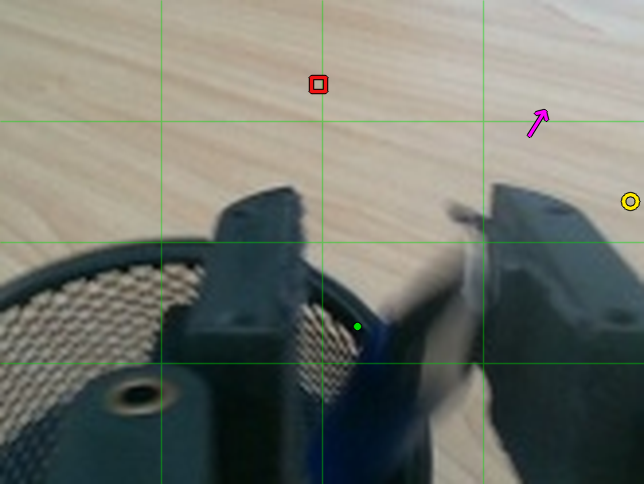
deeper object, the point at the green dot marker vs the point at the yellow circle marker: The point at the yellow circle marker
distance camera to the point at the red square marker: 38 cm
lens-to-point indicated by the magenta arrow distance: 35 cm
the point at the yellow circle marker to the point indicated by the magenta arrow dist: 6 cm
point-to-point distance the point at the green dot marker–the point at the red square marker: 27 cm
